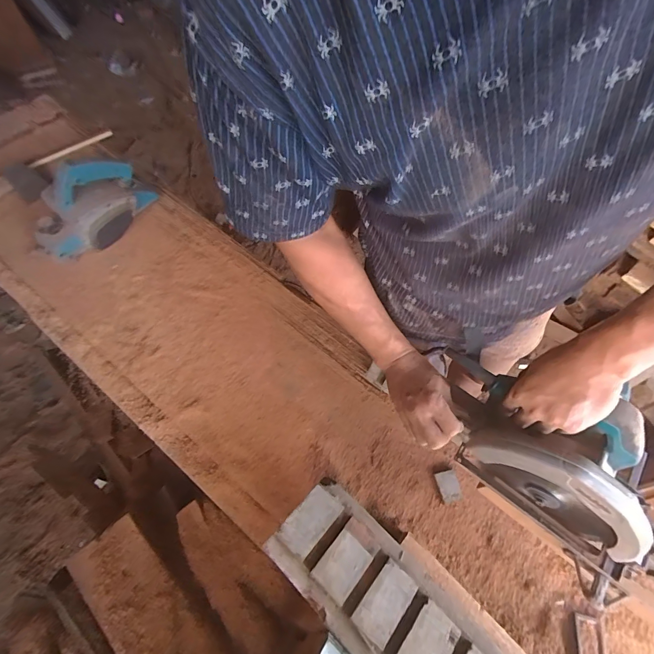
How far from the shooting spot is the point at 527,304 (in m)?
0.390

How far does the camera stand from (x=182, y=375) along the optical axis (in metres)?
0.666

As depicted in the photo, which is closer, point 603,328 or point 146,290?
point 603,328

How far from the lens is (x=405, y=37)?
0.178 m

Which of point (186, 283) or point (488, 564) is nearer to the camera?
point (488, 564)

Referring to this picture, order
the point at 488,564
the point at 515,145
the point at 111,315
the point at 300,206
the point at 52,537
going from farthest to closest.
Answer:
the point at 52,537 > the point at 111,315 > the point at 488,564 > the point at 300,206 > the point at 515,145

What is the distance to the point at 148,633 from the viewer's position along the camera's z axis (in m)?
0.542

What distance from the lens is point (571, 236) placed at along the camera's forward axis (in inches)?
10.80

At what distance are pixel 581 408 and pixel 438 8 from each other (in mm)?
389

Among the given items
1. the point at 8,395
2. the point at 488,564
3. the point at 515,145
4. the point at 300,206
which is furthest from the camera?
the point at 8,395

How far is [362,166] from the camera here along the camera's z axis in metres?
0.249

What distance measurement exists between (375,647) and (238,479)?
0.302m

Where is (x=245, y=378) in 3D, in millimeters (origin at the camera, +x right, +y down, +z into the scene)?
(-158, 100, 669)

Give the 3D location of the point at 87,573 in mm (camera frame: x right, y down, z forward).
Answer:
(-401, 414, 579)

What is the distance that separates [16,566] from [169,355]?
1.153 metres

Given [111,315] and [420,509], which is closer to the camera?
[420,509]

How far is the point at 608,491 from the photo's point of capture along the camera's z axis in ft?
1.170

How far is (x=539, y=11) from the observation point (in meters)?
0.159

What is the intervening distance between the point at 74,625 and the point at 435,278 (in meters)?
0.799

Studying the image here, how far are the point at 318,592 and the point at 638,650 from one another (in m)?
0.504

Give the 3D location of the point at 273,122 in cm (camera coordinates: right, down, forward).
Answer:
(-3.7, -14.0, 23.6)

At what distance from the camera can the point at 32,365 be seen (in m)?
1.482

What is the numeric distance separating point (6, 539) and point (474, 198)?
1.775 meters
